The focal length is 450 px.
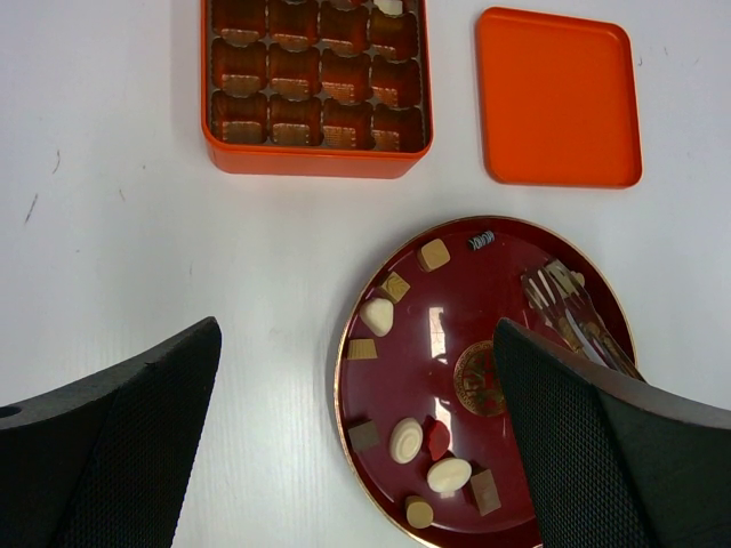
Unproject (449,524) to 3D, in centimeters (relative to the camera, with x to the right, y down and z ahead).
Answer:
(7.3, 22.0, 39.4)

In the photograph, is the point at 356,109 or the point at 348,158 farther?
the point at 356,109

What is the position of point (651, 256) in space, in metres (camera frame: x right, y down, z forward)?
(0.311, -0.022, 0.485)

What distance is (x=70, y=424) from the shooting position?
0.238ft

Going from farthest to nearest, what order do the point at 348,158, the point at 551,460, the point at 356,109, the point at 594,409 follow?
the point at 356,109
the point at 348,158
the point at 551,460
the point at 594,409

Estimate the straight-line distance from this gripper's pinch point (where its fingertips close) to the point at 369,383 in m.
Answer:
0.253

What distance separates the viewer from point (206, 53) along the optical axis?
33.5cm

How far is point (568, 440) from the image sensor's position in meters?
0.099

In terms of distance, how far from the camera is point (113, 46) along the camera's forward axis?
0.370m

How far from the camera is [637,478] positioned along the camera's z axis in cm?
7.4

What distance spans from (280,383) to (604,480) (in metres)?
0.319

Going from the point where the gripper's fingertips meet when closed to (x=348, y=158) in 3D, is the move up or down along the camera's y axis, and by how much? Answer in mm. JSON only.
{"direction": "up", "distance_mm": 113}

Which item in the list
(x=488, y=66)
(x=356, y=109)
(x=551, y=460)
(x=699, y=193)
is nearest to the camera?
(x=551, y=460)

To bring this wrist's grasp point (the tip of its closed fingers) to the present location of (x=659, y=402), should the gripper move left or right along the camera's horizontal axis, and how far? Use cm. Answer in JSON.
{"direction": "right", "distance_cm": 5.6}

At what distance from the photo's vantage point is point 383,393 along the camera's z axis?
0.393 metres

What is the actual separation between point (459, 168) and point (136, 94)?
295 millimetres

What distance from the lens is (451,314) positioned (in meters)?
0.417

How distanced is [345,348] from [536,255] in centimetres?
21.4

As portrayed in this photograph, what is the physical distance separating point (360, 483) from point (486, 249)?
0.783 feet

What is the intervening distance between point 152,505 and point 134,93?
0.369 meters

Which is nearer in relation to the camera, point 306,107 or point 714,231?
point 306,107

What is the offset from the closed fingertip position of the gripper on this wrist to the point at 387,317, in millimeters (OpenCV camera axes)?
(22, 18, 240)

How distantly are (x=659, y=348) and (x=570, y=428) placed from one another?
1.533 ft

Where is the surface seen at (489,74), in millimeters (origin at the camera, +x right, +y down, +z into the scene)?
(125, -206, 454)

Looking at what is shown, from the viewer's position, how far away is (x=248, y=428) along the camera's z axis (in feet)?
1.203

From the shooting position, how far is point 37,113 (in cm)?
35.1
